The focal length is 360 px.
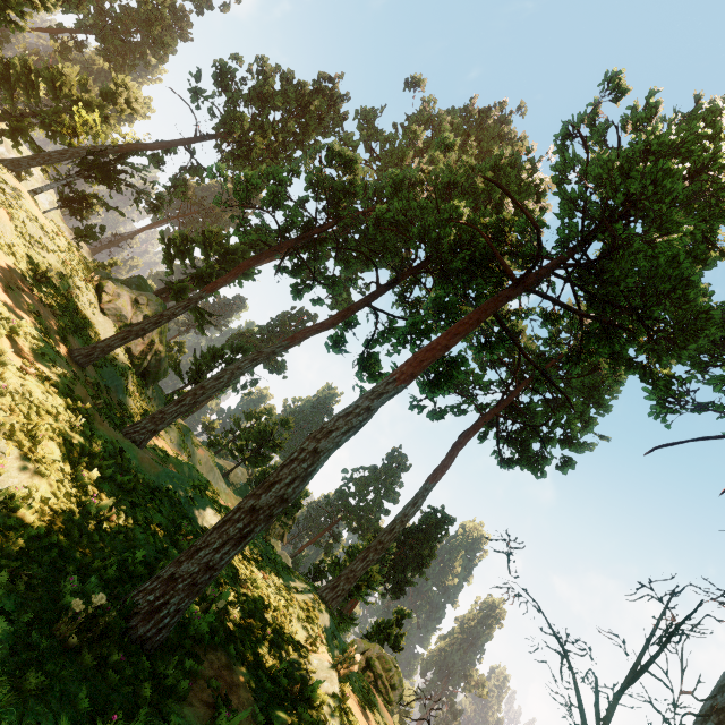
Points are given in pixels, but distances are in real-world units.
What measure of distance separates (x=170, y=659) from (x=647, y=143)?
59.5 feet

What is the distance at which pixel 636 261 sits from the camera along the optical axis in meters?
9.71

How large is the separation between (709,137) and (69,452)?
867 inches

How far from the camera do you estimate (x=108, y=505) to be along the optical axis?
873 cm

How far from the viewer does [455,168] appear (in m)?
20.7

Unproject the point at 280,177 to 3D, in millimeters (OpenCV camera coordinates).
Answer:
(-3990, -8997, 17609)

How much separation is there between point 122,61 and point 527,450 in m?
78.1

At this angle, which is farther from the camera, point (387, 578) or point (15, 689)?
point (387, 578)

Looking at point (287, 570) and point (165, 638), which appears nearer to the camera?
point (165, 638)

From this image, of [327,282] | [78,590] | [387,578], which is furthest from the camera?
[387,578]

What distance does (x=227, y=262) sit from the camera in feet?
95.5

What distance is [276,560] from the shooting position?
16.8 m

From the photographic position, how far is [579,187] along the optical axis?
13477 millimetres

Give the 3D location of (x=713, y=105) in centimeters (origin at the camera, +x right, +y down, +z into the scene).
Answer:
(1263, -925, 1306)

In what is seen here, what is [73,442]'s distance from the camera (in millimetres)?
9797

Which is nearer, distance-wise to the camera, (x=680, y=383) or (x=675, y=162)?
(x=675, y=162)

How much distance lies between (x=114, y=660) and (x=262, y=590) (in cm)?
758

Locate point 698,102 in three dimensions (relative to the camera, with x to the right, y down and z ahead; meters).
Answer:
(16.24, -12.57, 17.53)

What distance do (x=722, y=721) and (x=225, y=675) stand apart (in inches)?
413

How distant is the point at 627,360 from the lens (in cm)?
1327

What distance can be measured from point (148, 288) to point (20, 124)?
15.5 metres

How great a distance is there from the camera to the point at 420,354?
1076cm

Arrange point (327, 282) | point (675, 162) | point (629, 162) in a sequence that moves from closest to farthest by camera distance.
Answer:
1. point (675, 162)
2. point (629, 162)
3. point (327, 282)
